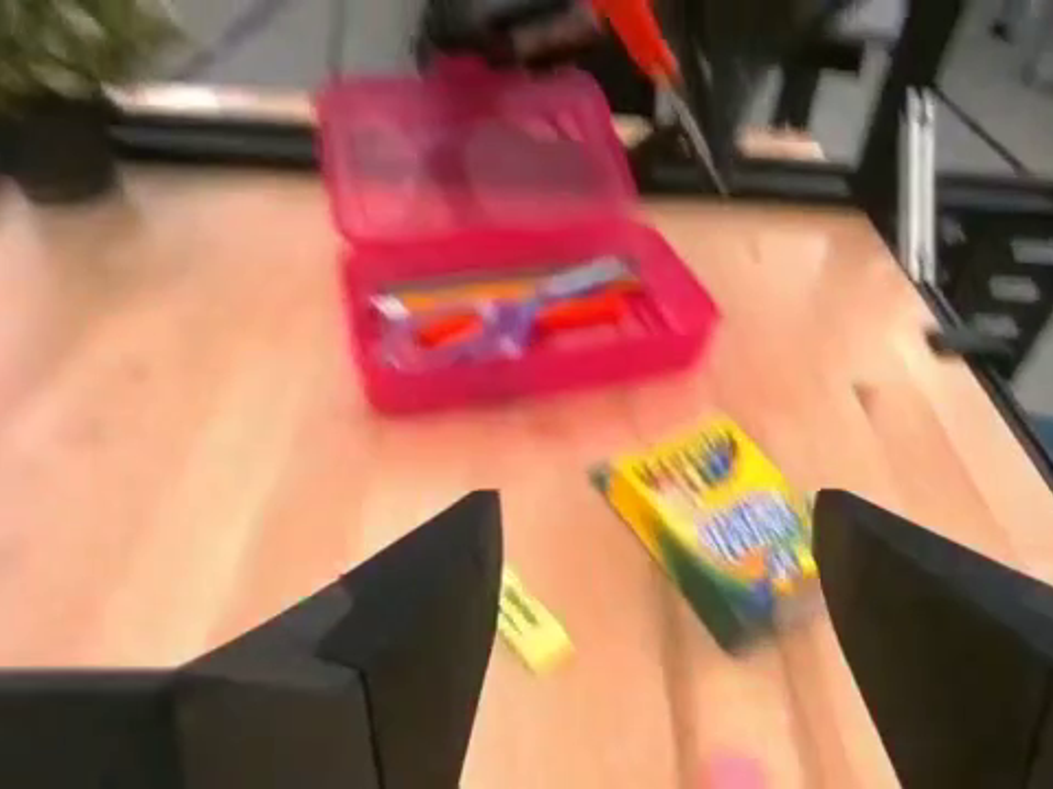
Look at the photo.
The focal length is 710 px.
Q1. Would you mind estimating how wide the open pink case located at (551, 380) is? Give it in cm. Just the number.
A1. 20.7

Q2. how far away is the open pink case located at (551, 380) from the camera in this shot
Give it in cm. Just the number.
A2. 40.4

